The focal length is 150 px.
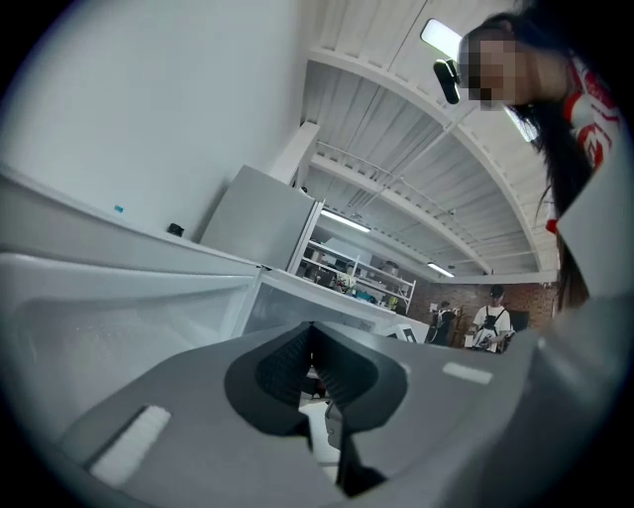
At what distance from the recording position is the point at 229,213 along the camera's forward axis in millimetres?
692

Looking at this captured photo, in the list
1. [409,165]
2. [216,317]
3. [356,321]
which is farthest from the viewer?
[409,165]

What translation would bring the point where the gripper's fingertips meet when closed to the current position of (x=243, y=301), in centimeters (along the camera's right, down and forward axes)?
(-13.0, 3.0, 12.6)

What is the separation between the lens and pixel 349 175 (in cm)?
213.0

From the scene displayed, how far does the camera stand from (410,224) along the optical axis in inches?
108.28

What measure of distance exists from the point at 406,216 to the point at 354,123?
1941 mm

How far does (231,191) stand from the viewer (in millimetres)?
698

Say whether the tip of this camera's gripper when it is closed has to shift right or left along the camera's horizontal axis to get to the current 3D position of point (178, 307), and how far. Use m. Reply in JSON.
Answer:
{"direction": "left", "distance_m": 0.124}

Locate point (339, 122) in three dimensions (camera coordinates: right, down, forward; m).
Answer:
(0.310, -1.603, 1.498)

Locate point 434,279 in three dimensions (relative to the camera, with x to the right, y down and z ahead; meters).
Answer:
(3.340, 0.754, 3.483)

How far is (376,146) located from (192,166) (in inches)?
79.60

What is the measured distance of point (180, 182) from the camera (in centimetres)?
47.4

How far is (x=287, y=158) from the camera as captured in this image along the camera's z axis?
1463 mm

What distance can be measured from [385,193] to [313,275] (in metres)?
2.03

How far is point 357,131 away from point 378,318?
209.9cm

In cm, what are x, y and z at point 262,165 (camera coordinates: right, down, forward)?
(-45.5, -75.9, 116.1)

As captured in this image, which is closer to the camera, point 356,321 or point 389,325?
point 389,325

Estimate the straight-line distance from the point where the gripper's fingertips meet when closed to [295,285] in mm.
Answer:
192

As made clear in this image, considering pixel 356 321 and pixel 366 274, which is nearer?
pixel 356 321

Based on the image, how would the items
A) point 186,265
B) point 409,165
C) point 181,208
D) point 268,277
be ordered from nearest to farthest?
point 186,265 → point 268,277 → point 181,208 → point 409,165

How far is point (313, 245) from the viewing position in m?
3.35

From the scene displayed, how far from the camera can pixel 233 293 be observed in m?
0.21

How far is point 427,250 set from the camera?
10.895 ft

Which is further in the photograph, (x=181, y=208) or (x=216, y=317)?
(x=181, y=208)

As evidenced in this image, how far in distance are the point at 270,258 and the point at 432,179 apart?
2320 millimetres

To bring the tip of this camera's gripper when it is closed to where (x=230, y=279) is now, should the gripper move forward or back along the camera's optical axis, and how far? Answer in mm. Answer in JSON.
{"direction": "forward", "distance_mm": 54}

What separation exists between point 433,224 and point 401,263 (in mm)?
1468
